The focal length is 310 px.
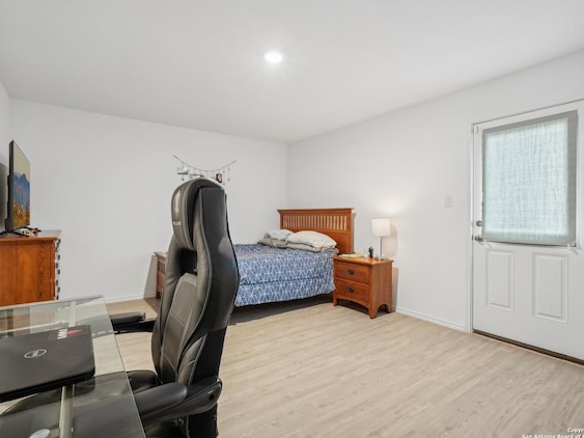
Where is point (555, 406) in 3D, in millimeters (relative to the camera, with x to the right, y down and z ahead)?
(1590, 1134, 1967)

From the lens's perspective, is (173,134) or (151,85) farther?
(173,134)

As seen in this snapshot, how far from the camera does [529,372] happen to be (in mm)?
2402

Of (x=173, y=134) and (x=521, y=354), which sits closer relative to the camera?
(x=521, y=354)

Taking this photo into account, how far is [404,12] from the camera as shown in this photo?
6.71 ft

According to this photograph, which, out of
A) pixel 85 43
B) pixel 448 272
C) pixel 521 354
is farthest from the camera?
pixel 448 272

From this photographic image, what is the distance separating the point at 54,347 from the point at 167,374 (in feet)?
1.22

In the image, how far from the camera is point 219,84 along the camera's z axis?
3.09m

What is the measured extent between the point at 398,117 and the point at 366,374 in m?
2.94

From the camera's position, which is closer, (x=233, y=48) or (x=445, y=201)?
(x=233, y=48)

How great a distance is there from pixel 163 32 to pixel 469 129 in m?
2.92

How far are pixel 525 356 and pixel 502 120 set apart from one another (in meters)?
2.08

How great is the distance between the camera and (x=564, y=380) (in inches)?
89.9

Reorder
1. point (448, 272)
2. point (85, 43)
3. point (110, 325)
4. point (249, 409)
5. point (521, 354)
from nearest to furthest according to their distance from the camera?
point (110, 325) → point (249, 409) → point (85, 43) → point (521, 354) → point (448, 272)

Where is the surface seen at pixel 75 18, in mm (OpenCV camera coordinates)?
(-1446, -1335, 2016)

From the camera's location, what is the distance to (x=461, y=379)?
227 cm

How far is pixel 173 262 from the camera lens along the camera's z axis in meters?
1.28

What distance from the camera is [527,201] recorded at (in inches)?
113

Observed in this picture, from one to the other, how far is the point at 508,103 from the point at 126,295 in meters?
4.86

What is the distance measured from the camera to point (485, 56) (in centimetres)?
260

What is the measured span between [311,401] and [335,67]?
2609 mm

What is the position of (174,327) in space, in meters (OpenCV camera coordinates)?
(-0.43, 0.39, 1.12)

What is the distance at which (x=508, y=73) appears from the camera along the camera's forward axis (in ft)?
9.61
